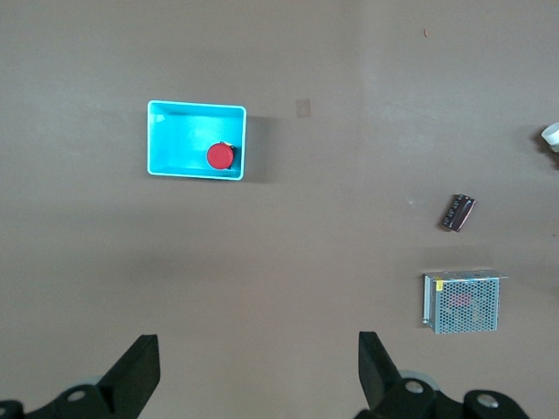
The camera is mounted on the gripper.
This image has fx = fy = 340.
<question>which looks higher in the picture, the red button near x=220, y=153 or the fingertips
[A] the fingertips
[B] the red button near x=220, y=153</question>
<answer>[B]</answer>
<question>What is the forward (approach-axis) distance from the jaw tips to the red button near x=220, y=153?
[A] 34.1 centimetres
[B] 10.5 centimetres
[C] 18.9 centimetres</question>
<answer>[A]</answer>
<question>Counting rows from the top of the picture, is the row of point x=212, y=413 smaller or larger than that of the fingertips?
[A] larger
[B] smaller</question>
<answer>[A]</answer>
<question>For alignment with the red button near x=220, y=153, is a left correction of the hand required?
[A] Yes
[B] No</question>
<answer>[A]</answer>
